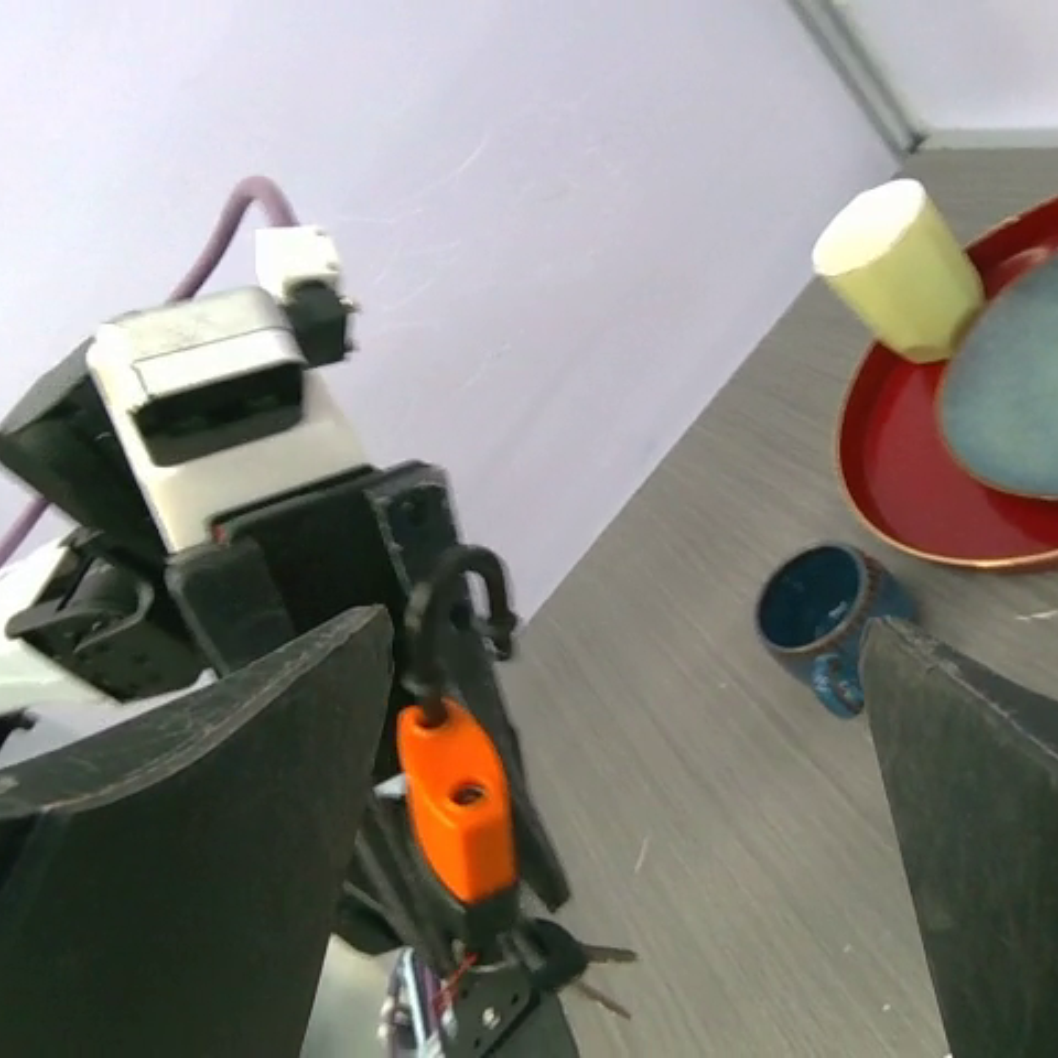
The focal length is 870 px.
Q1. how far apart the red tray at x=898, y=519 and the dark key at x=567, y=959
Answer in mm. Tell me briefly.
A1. approx 402 millimeters

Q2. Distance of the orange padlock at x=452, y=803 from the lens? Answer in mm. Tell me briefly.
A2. It's about 190 millimeters away.

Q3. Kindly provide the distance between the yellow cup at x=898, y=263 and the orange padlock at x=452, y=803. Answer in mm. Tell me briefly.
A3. I get 476 millimeters.

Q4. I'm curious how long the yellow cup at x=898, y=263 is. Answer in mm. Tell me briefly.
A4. About 119 millimeters, I think.

